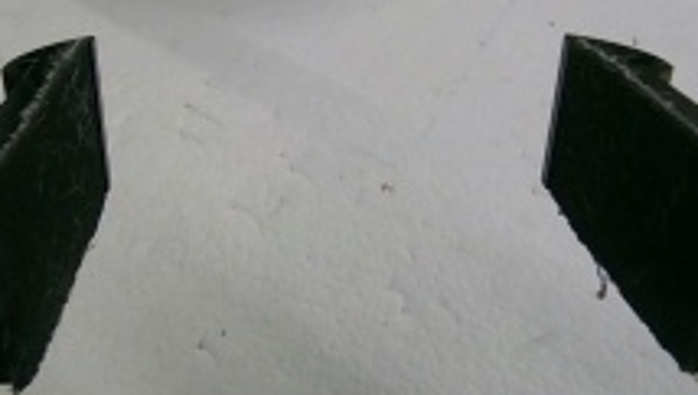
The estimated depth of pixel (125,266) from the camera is 7 in.
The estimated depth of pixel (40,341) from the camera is 3 in.
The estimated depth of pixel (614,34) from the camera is 9 in.
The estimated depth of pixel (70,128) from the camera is 4 in.
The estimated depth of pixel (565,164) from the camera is 4 in.
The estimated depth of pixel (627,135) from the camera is 4 in.
